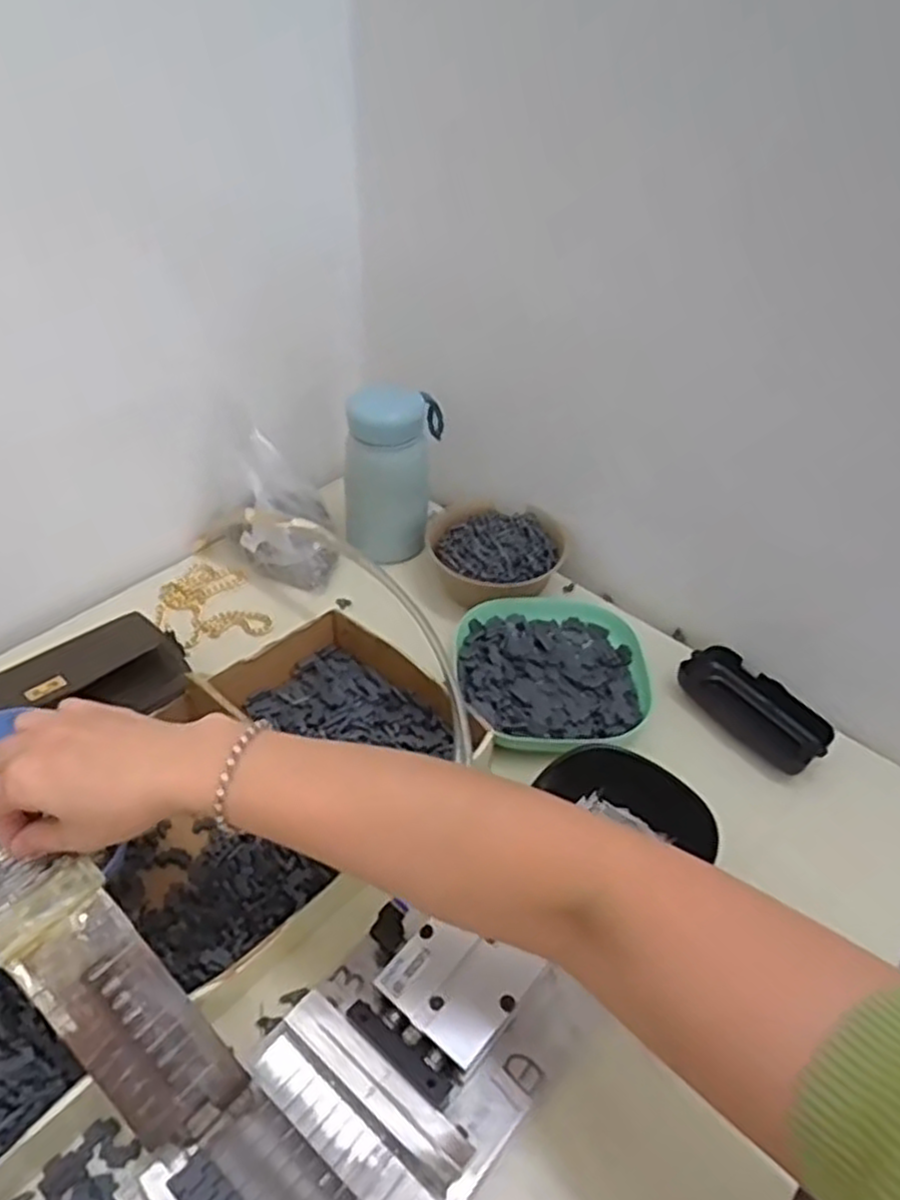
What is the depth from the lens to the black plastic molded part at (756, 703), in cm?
56.6
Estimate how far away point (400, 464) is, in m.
0.63
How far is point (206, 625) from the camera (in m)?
0.64
